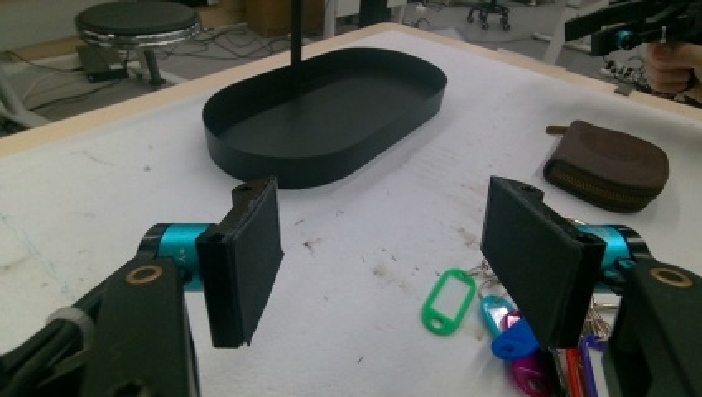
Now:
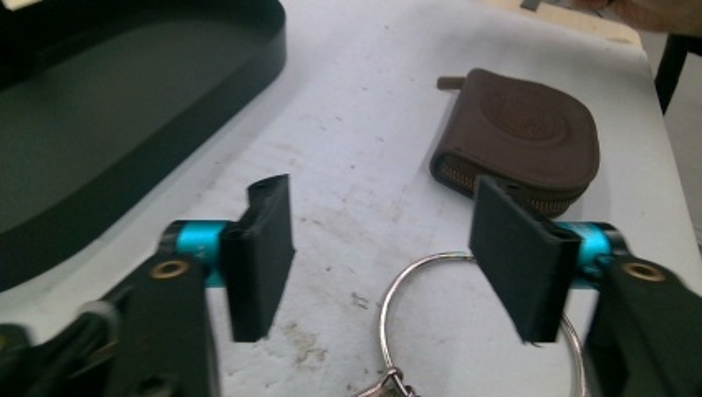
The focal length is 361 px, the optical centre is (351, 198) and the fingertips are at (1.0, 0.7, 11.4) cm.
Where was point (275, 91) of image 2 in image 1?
[436, 122]
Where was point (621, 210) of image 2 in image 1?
[689, 214]
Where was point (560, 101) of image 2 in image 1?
[641, 143]
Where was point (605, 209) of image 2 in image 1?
[675, 210]
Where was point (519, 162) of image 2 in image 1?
[608, 170]
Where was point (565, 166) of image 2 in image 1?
[643, 176]
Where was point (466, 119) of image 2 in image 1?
[569, 144]
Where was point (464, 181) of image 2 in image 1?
[567, 179]
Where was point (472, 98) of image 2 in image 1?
[574, 135]
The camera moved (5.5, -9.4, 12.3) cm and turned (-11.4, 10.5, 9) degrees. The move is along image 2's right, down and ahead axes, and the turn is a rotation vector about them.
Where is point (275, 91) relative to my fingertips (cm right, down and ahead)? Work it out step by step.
Match in image 1: (436, 122)
Lens distortion: small
With the camera's turn undone = (436, 122) rotated by (11.4, -10.5, -9) degrees = (353, 38)
Shift in x = 353 - 275 = 78 px
Pixels from centre = 353 - 351 = 2 px
Depth = (focal length * move right - pixels from centre * move ahead) / shift = (361 * 5.5 - 2 * 12.3) / 78 = (1985.5 - 24.6) / 78 = 1960.9 / 78 = 25.1 cm
Right of the camera = (x - centre x) * depth / focal length = (275 - 351) * 25.1 / 361 = -5.3 cm
Down from the camera = (y - centre y) * depth / focal length = (91 - 198) * 25.1 / 361 = -7.4 cm
Offset = (right, down, depth) - fingertips = (-5.3, -7.4, 25.1) - (1.0, 0.7, 11.4) = (-6.3, -8.1, 13.7) cm
Between the fingers? no
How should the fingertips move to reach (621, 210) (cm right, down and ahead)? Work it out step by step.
Match in image 1: (689, 214)
Lens distortion: small
With the camera's turn undone = (689, 214) rotated by (11.4, -10.5, -9) degrees = (581, 102)
Shift in y = 102 - 210 = -108 px
Pixels from centre = 102 - 198 = -96 px
Depth = (focal length * move down - pixels from centre * move ahead) / shift = (361 * (-9.4) - (-96) * 12.3) / (-108) = (-3393.4 - (-1180.8)) / (-108) = -2212.6 / (-108) = 20.5 cm
Right of the camera: about 15.6 cm
Down from the camera: about 0.7 cm
Offset = (right, down, depth) - fingertips = (15.6, 0.7, 20.5) - (1.0, 0.7, 11.4) = (14.6, 0.0, 9.1) cm
Between the fingers? no
